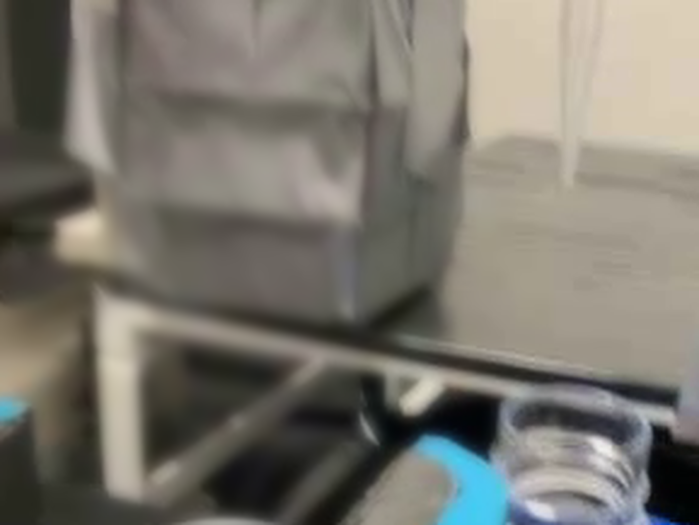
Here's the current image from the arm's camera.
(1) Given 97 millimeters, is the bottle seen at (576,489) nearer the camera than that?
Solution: no
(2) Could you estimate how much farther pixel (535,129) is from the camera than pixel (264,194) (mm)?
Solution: roughly 627 millimeters
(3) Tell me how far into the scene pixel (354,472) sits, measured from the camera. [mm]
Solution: roughly 596 millimeters
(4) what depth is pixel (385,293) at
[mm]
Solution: roughly 365 millimeters
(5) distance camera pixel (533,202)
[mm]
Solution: roughly 583 millimeters
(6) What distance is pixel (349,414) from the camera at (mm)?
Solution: roughly 644 millimeters
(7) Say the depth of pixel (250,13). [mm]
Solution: roughly 339 millimeters
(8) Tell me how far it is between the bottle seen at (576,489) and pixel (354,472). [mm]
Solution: roughly 382 millimeters
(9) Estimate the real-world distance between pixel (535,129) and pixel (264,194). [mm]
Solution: roughly 665 millimeters
